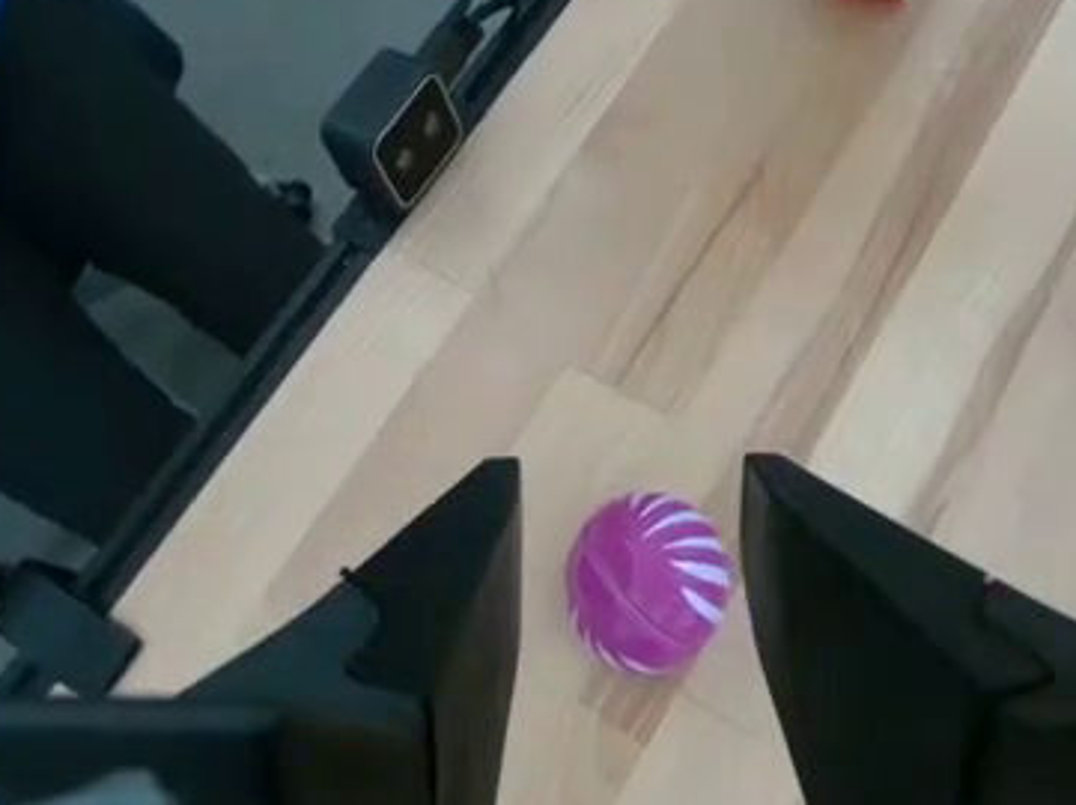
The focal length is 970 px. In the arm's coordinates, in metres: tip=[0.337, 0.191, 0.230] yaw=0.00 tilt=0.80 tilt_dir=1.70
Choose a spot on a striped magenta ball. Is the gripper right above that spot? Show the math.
Striped magenta ball: at (648, 585)
Going straight down, the gripper lands at: (653, 668)
Error right in the picture ≈ 0.000 m
Error up in the picture ≈ 0.023 m
Picture right, in the arm's axes = (cos(yaw), sin(yaw)) = (cos(0.00), sin(0.00)) = (1.000, 0.000)
Picture up, in the arm's axes = (-sin(yaw), cos(yaw)) = (0.000, 1.000)
Move = error right × picture right + error up × picture up = 0.000 × (1.000, 0.000) + 0.023 × (0.000, 1.000) = (0.000, 0.023) m
New position = tip + move = (0.337, 0.191) + (0.000, 0.023) = (0.337, 0.214) m
Length of the move = √(0.000² + 0.023²) = 0.023 m
Lined up (within 0.02 m)? 0.023 ≥ 0.02, so no
